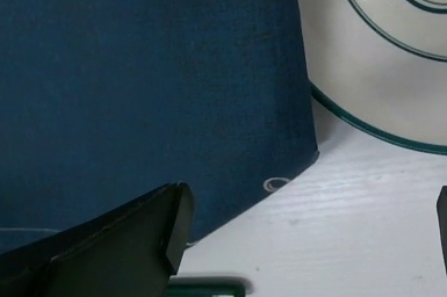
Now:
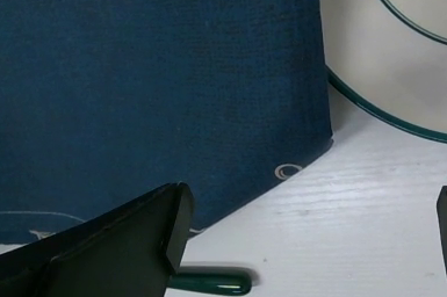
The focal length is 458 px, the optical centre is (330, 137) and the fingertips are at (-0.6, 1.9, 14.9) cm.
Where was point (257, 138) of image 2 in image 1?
[245, 153]
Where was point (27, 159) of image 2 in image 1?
[18, 177]
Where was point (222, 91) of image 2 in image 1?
[209, 108]
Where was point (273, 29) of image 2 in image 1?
[257, 49]
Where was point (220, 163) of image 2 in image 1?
[210, 178]
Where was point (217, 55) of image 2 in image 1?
[203, 74]
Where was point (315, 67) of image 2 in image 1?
[298, 84]
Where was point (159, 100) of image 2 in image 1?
[148, 118]
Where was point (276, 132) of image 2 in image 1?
[264, 147]
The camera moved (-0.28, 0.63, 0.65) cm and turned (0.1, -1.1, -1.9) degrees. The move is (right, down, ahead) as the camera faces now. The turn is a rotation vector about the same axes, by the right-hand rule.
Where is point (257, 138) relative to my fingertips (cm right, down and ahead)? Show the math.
Same point in image 1: (245, 153)
Lens distortion: small
Corrected for the turn = (245, 153) rotated by (-0.1, 1.1, 1.9) degrees = (254, 151)
Disparity in y = 151 - 138 = 13 px
Pixels from centre = 151 - 137 = 14 px
Depth = (focal length · move down - pixels from centre · move ahead) / disparity = (458 · 0.63 - 14 · 0.65) / 13 = (288.54 - 9.1) / 13 = 279.44 / 13 = 21.5 cm
Right of the camera = (x - centre x) · depth / focal length = (257 - 330) · 21.5 / 458 = -3.4 cm
Down from the camera = (y - centre y) · depth / focal length = (138 - 137) · 21.5 / 458 = 0.0 cm
Offset = (right, down, depth) - fingertips = (-3.4, 0.0, 21.5) - (-0.6, 1.9, 14.9) = (-2.8, -1.9, 6.6) cm
If I closed now, would that point be between the fingertips? no
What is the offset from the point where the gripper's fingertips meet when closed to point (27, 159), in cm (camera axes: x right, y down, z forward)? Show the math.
Same point in image 1: (18, 177)
Lens distortion: small
Corrected for the turn = (18, 177) rotated by (-0.1, 1.1, 1.9) degrees = (30, 167)
Disparity in y = 167 - 159 = 8 px, too small to triangulate
Estimated depth ≈ 30.2 cm
Right of the camera ≈ -20.3 cm
Down from the camera ≈ 1.5 cm
Offset = (right, down, depth) - fingertips = (-20.3, 1.5, 30.2) - (-0.6, 1.9, 14.9) = (-19.7, -0.4, 15.3) cm
If I closed now, would that point be between the fingertips? no
